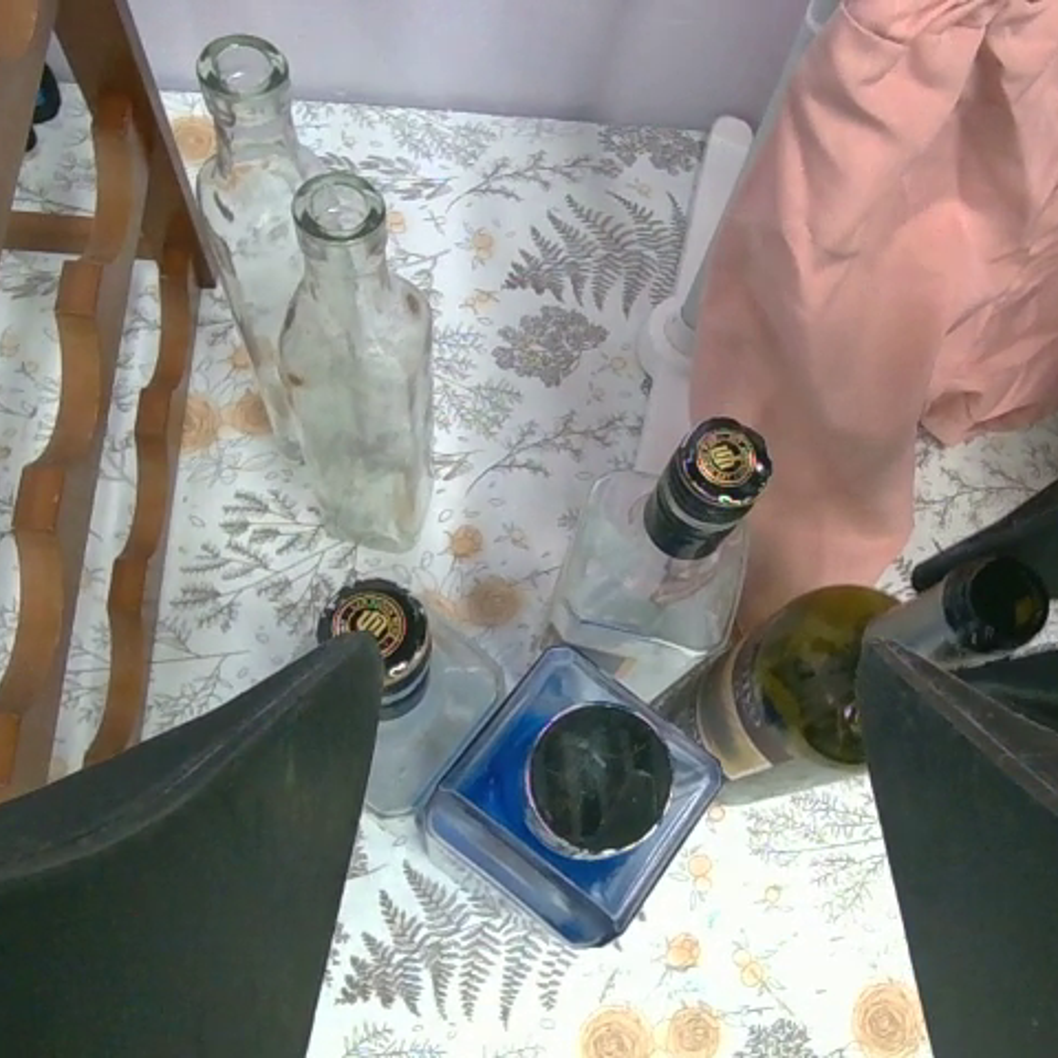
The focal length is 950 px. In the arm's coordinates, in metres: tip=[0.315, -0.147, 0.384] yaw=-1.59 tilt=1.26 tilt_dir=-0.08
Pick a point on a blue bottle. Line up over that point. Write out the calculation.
Blue bottle: pixel (571, 799)
Spot straight below the gripper: (565, 734)
Offset right in the picture ≈ 0.002 m
Offset up in the picture ≈ -0.014 m
Picture right, in the arm's axes = (cos(yaw), sin(yaw)) = (cos(-1.59), sin(-1.59)) = (-0.019, -1.000)
Picture up, in the arm's axes = (-sin(yaw), cos(yaw)) = (1.000, -0.019)
Move = offset right * picture right + offset up * picture up = 0.002 * (-0.019, -1.000) + (-0.014) * (1.000, -0.019) = (-0.014, -0.002) m
Goal = tip + move = (0.315, -0.147) + (-0.014, -0.002) = (0.301, -0.149) m
Length of the move = sqrt((-0.014)^2 + (-0.002)^2) = 0.014 m
Lined up already (within 0.02 m)? 0.014 < 0.02, so yes
